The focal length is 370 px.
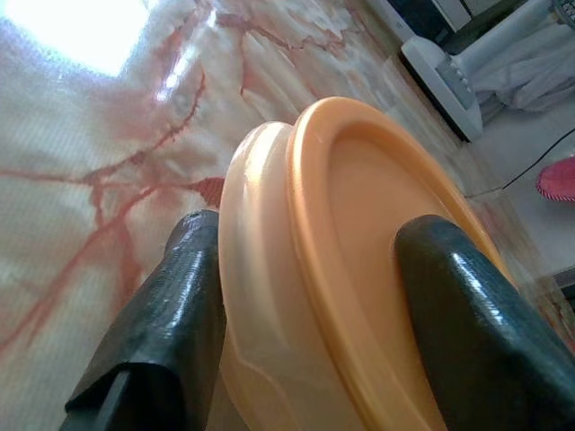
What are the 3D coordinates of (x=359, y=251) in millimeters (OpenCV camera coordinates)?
(16, 9, 93)

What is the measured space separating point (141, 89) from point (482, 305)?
0.447 ft

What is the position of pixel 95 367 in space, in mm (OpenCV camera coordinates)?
(-35, 26, 63)

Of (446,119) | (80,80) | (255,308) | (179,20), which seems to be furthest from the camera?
(446,119)

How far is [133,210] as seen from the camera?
0.112m

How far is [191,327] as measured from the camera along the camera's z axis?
0.063m

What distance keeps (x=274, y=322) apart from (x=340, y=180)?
5.5 cm

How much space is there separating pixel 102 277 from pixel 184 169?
2.16 inches

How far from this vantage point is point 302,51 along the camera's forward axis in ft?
0.952

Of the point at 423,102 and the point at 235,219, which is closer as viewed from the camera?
the point at 235,219

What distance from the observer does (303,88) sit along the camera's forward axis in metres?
0.252

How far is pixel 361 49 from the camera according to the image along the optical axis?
44.9cm

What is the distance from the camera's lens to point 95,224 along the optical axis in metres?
0.101

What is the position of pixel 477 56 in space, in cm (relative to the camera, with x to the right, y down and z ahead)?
(35.1, -31.1, 70.5)

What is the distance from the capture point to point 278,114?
208mm

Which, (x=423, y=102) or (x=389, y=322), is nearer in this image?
(x=389, y=322)

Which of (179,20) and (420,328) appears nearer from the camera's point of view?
(420,328)

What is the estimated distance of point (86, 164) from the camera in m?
0.108

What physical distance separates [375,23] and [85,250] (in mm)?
678

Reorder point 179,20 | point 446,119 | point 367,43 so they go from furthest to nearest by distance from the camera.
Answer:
point 446,119 → point 367,43 → point 179,20

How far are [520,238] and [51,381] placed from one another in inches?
25.25

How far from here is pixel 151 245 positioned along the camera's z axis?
0.109 metres

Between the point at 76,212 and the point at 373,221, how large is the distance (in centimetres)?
8.3
